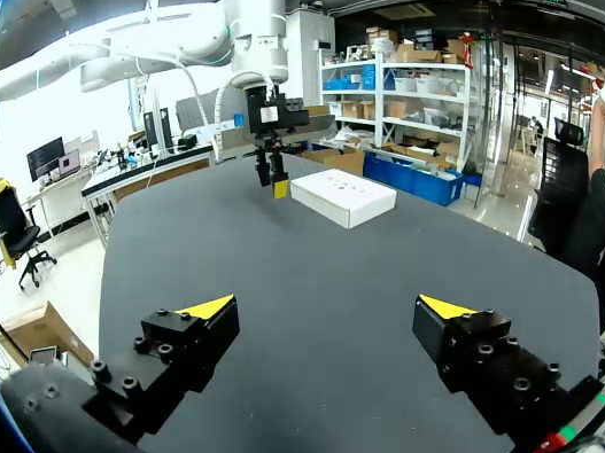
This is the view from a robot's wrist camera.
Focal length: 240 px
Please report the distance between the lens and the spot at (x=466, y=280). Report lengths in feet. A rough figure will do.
1 ft
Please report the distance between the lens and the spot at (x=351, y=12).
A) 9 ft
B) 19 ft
A
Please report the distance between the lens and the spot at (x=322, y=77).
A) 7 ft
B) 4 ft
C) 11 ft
C
